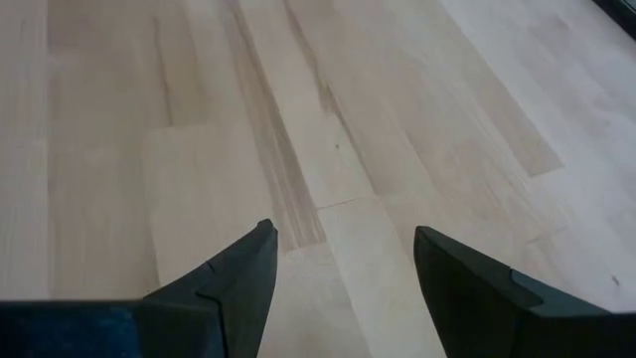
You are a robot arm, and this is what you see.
Query: How far from the camera would you say the point at (214, 234) is in inches? Return JSON.
Result: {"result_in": 7.2}
Query: What's the depth of the point at (246, 215) in this frame in inches? Return JSON.
Result: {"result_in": 7.5}
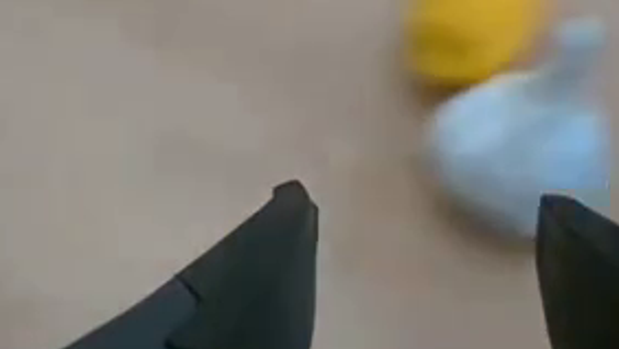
Query: How far from the camera would you say the point at (260, 40) is in inches? Return JSON.
Result: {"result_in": 10.7}
Query: What's the depth of the point at (260, 137) in this frame in inches? Return JSON.
Result: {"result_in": 10.0}
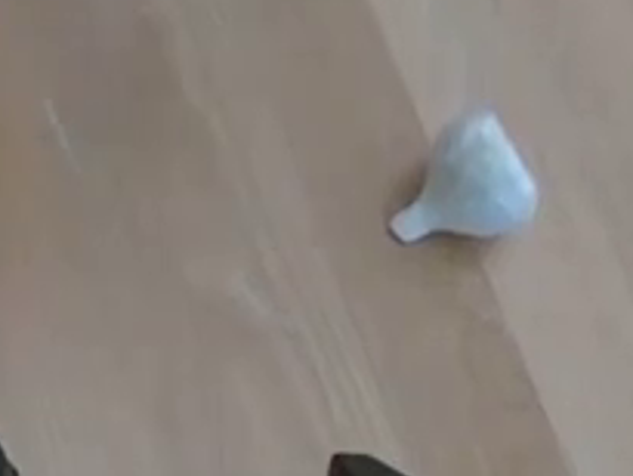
Query: How far from the camera would you say the point at (387, 47) is in inches? Return JSON.
Result: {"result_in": 14.0}
Query: What's the depth of the point at (313, 375) in this frame in inches? Return JSON.
Result: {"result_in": 11.2}
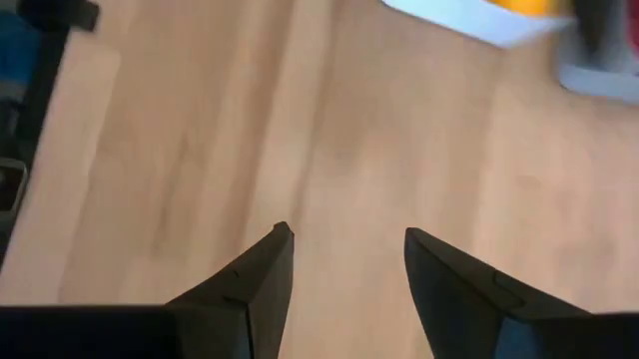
Query: How far from the camera would you say the point at (88, 57) is in inches? Return JSON.
Result: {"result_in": 10.9}
Query: What's the depth of the point at (4, 186) in this frame in inches? Return JSON.
Result: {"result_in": 10.0}
